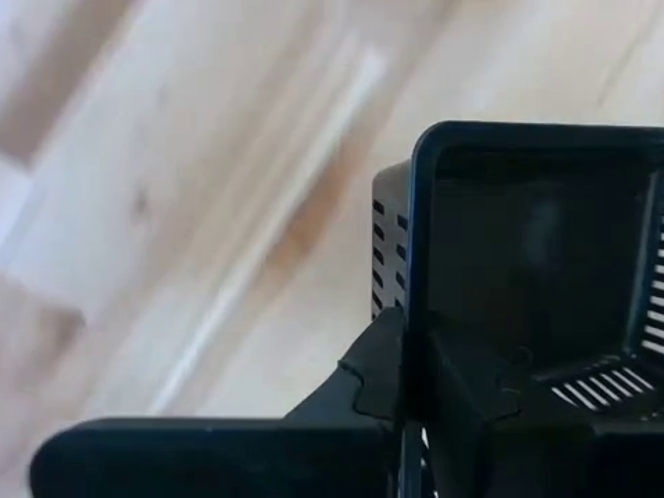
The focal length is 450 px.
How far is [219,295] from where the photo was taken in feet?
0.63

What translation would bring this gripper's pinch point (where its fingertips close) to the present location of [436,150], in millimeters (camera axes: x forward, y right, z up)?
(-18, 0, 40)

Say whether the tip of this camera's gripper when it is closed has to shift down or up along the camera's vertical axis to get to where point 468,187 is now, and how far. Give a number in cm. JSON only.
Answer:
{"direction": "up", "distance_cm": 4.6}

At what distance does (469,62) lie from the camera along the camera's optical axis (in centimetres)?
18.6

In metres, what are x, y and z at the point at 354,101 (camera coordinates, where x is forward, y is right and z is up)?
(0.185, 0.010, 0.061)

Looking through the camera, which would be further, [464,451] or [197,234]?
[197,234]

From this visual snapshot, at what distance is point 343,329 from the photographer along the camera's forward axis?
0.20 metres

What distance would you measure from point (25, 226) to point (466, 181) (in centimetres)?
17.2

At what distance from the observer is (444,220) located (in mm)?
182

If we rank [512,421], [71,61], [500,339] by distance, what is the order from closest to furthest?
[512,421], [71,61], [500,339]

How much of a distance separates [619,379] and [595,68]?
0.471ft

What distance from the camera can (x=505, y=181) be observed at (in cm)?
18.4

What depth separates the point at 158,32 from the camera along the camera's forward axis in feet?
0.57

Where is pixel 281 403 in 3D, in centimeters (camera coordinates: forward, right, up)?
(20.5, -2.2, -7.0)

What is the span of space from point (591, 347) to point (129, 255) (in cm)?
21.4

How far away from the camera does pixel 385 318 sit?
0.320ft

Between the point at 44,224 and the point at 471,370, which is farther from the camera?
the point at 44,224

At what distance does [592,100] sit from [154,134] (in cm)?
19.0

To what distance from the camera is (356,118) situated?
0.609ft

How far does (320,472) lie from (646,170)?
0.22 m

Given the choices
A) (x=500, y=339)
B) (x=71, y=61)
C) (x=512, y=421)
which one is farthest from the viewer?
(x=500, y=339)

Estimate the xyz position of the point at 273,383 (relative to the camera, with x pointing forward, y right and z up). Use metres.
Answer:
(0.202, -0.026, -0.060)

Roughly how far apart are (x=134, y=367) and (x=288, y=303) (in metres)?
0.07

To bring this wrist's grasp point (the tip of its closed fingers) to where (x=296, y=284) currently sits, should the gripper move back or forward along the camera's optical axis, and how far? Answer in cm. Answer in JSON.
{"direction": "forward", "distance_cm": 8.8}

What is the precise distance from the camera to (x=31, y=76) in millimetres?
172

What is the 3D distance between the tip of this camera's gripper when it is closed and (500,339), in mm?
108
